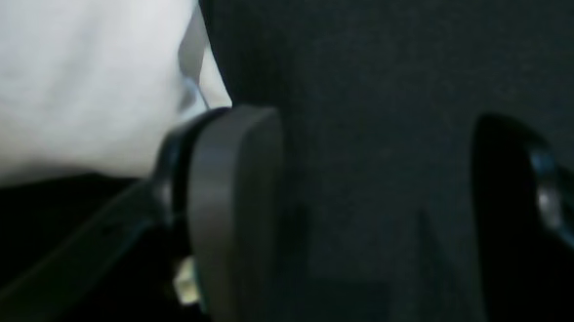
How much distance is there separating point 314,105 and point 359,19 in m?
0.040

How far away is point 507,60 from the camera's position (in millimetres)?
211

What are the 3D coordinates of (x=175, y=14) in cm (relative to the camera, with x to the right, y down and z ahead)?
(-4.2, -5.7, 22.1)

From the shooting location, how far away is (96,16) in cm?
22.1

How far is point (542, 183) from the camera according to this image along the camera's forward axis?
79 mm

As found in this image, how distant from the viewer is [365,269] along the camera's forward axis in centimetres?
22.0

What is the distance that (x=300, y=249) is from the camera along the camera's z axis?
0.224 meters

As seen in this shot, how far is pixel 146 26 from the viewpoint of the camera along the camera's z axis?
8.70 inches

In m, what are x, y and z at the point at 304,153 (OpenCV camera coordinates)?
(0.008, -0.003, 0.223)

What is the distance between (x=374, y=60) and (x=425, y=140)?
0.039 m

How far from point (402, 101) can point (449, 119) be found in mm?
21

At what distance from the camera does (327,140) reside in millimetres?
222

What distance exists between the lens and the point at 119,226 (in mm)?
87

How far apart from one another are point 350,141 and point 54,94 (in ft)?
0.375

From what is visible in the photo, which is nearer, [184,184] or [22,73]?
[184,184]

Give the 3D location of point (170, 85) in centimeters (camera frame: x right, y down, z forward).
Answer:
(-4.4, -2.9, 21.8)

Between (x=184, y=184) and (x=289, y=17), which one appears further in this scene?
(x=289, y=17)

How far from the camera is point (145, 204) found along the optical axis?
9.1 centimetres

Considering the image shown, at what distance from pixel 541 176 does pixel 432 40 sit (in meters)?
0.147

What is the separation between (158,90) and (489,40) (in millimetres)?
133
